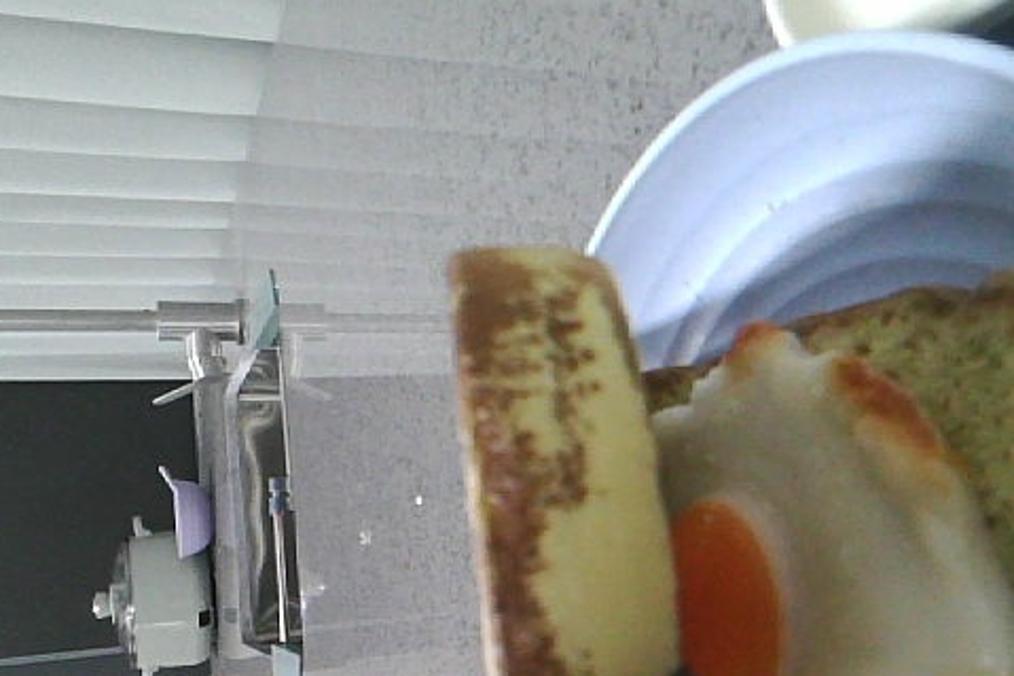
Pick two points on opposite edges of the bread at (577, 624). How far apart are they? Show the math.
Real size ≈ 1.9 cm
Opposite edges: (484, 634), (673, 615)
Size in pixels = √((673 - 484)² + (634 - 615)²) = 190 px
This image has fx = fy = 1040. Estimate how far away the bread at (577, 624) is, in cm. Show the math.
Distance = focal length · real size / size in pixels = 1040 · 1.9 / 190 = 10.4 cm
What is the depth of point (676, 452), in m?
0.199
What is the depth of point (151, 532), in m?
1.928
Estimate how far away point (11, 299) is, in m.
1.419
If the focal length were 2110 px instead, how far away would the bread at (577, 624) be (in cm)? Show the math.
Distance = focal length · real size / size in pixels = 2110 · 1.9 / 190 = 21.1 cm
